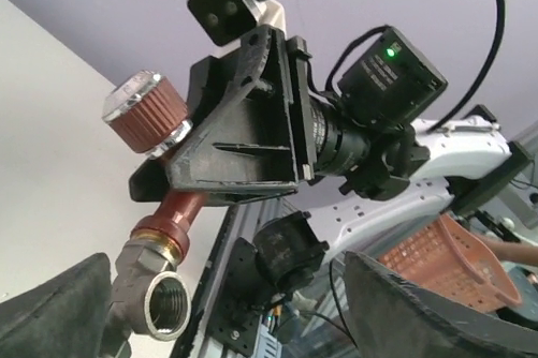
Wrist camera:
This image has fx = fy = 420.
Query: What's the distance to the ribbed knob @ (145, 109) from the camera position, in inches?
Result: 7.6 inches
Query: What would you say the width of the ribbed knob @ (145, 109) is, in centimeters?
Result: 3.5 centimeters
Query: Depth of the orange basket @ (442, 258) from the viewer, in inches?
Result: 32.7 inches
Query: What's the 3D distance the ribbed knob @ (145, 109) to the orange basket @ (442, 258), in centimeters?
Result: 79.9 centimeters
